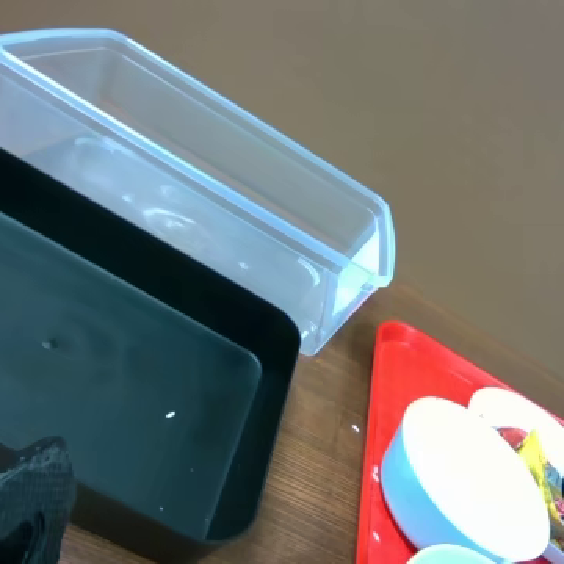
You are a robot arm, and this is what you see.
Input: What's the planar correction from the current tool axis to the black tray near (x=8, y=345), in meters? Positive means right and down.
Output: [-0.17, 0.08]
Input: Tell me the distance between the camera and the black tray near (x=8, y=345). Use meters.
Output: 0.27
